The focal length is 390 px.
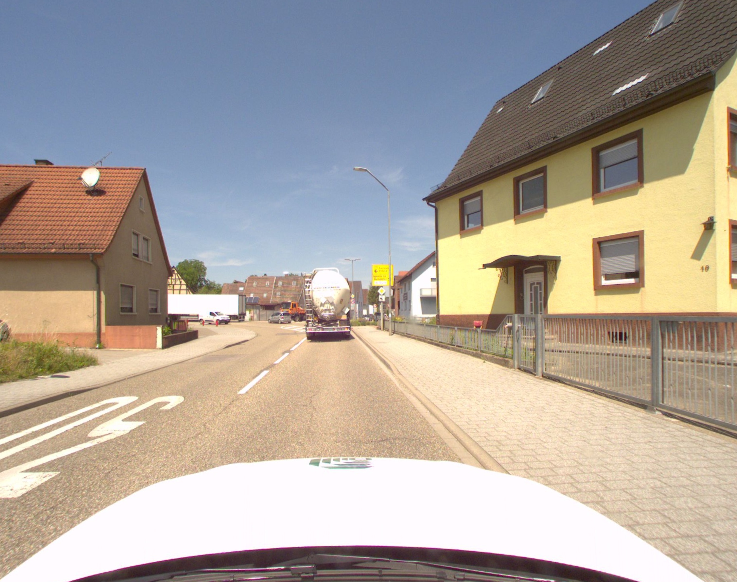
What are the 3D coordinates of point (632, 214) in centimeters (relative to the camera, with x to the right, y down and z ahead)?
(750, -211, 1196)

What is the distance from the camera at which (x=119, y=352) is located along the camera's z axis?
47.3ft

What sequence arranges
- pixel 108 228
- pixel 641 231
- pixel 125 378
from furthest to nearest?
1. pixel 108 228
2. pixel 641 231
3. pixel 125 378

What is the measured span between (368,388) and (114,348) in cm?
1309

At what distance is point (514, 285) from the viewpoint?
15367 mm

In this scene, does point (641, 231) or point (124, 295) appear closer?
point (641, 231)

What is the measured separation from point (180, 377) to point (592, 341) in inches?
354

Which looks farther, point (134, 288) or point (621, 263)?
point (134, 288)

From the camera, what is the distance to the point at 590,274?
12.9m

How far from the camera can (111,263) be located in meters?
16.1

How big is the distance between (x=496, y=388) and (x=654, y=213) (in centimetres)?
798

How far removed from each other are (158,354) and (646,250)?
16326mm

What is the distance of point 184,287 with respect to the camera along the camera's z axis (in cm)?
6088

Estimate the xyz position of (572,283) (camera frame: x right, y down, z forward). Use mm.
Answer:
(6629, -193, 13395)

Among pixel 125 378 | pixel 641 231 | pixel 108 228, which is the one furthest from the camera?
pixel 108 228

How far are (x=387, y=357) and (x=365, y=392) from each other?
15.6ft

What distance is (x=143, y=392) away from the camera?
7.24 metres

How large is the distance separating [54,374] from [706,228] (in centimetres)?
1653

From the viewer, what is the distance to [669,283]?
11.1m

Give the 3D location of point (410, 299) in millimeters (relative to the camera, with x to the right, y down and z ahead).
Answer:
(5082, 1219, 50378)

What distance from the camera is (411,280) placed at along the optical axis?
49576mm

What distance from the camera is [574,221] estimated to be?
44.1ft

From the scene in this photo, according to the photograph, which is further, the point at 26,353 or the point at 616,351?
the point at 26,353
